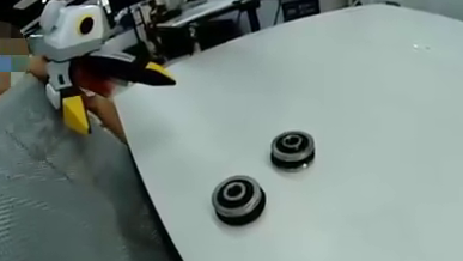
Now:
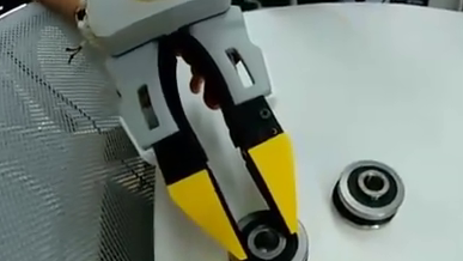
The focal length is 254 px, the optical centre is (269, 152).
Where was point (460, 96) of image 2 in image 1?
[346, 75]
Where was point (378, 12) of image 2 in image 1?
[273, 33]
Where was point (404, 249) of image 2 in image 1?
[329, 171]
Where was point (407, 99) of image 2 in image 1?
[305, 91]
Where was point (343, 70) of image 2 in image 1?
[255, 88]
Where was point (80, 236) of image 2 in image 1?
[112, 243]
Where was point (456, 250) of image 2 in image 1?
[366, 161]
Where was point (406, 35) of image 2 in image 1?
[297, 46]
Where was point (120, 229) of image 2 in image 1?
[137, 235]
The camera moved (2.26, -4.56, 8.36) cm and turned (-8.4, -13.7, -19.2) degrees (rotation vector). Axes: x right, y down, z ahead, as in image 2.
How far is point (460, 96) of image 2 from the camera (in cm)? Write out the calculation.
Same point in image 1: (346, 75)
Lens distortion: too large to triangulate
Estimated depth ≈ 23.3 cm
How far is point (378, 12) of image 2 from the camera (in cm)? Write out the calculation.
Same point in image 1: (273, 33)
Lens distortion: too large to triangulate
Estimated depth ≈ 48.0 cm
